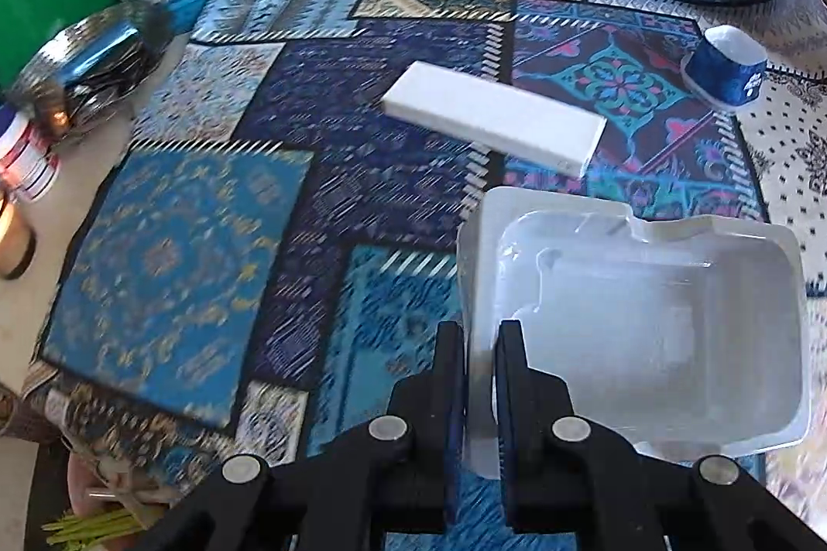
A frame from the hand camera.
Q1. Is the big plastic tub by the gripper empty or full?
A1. Empty

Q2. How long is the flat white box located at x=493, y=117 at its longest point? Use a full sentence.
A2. The longest measurement of the flat white box located at x=493, y=117 is around 15.6 cm.

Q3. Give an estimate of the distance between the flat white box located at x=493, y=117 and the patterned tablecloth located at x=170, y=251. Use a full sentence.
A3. The direct distance between the flat white box located at x=493, y=117 and the patterned tablecloth located at x=170, y=251 works out to 24.6 cm.

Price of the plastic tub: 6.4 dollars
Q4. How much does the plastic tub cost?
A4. 6.4 dollars

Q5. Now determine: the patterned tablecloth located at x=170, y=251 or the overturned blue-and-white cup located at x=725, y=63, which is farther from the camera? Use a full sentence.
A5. Comparing the patterned tablecloth located at x=170, y=251 with the overturned blue-and-white cup located at x=725, y=63, the object at greater depth is the overturned blue-and-white cup.

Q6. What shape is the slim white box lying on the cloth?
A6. Long and rectangular

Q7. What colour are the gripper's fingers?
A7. The gripper's fingers are black.

